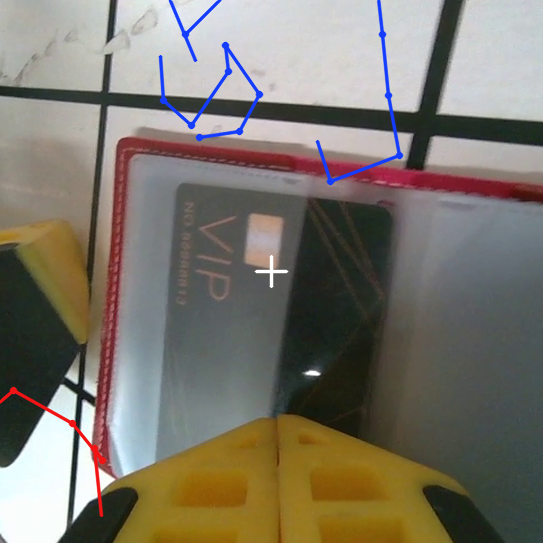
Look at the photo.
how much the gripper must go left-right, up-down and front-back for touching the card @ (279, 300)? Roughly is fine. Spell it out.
right by zero centimetres; up by two centimetres; forward by two centimetres
